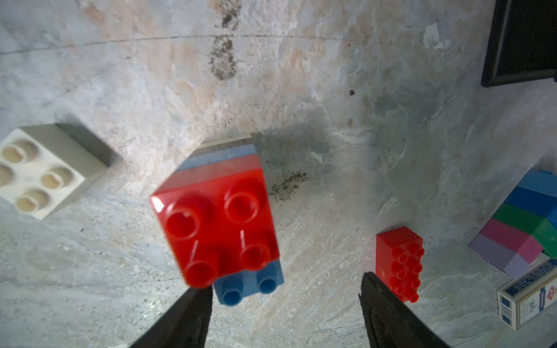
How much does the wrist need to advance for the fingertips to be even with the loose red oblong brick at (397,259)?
~2.1 inches.
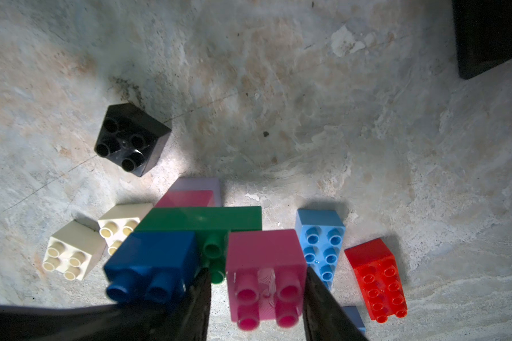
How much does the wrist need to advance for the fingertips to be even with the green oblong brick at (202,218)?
~0.6 inches.
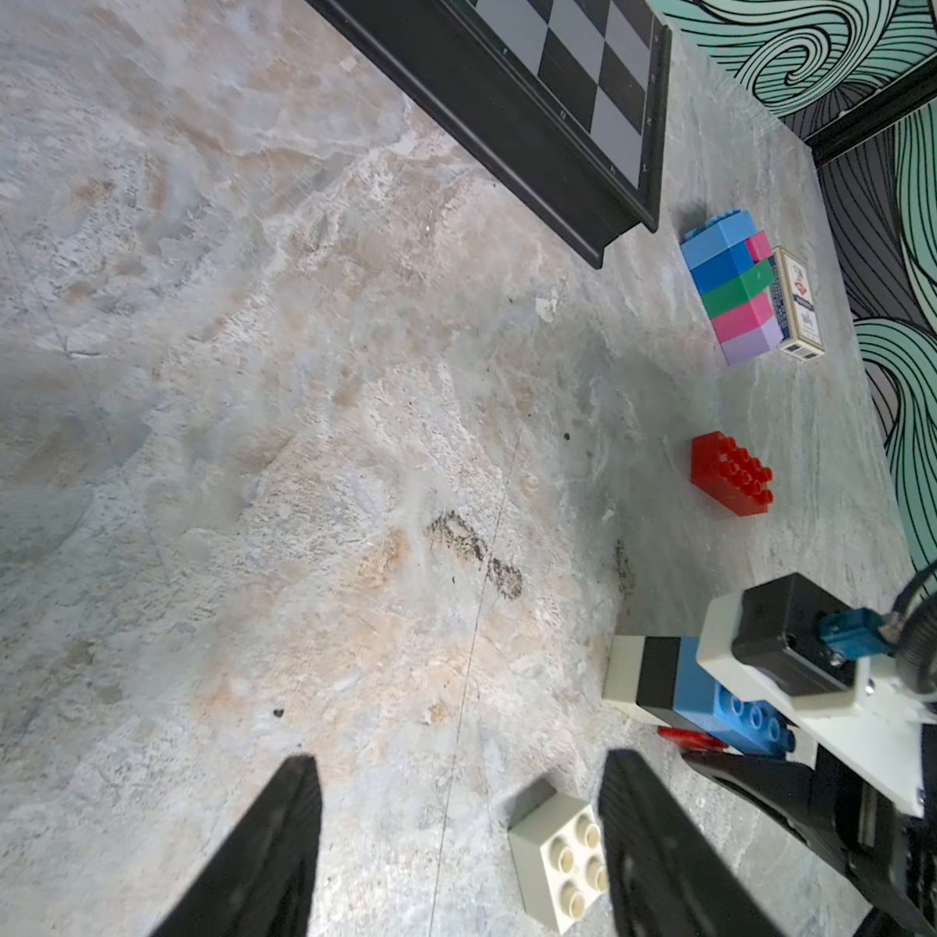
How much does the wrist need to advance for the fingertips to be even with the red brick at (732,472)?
~9.7 inches.
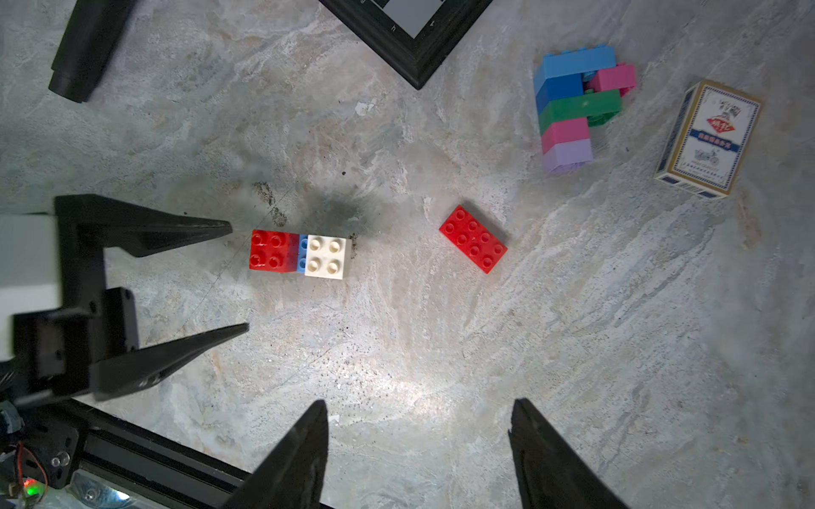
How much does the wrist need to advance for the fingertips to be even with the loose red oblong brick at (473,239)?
~7.6 inches.
